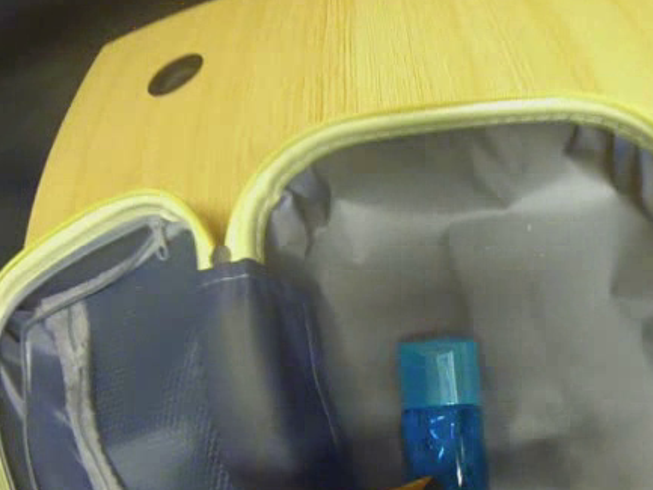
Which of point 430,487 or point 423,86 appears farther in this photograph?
point 423,86

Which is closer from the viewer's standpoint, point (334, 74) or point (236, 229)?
point (236, 229)

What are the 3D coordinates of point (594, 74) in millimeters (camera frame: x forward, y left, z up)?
(297, -181, 150)

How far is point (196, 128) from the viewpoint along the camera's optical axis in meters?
0.373

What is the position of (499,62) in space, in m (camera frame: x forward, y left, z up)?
(0.323, -0.114, 0.157)

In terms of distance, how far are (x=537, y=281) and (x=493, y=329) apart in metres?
0.039

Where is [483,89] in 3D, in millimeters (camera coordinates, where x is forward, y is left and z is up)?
(315, -100, 126)

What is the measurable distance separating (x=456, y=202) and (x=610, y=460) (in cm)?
17.9

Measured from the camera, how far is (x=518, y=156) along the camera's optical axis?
240 millimetres

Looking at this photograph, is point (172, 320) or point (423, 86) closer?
point (172, 320)

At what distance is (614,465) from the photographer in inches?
7.06

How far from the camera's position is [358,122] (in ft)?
0.777

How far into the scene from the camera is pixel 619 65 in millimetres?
296

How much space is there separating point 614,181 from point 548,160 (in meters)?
0.040

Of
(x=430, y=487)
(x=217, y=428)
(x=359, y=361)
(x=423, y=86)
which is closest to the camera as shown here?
(x=430, y=487)

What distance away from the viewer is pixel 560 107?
0.210 meters

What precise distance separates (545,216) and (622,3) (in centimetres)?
27.7

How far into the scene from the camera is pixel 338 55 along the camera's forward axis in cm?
36.8

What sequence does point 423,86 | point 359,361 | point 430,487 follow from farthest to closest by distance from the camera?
point 423,86 → point 359,361 → point 430,487

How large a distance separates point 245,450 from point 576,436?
0.513 feet

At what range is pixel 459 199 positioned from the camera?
0.861 feet

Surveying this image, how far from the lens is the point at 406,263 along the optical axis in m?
0.261

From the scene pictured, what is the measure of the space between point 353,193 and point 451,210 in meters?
0.057
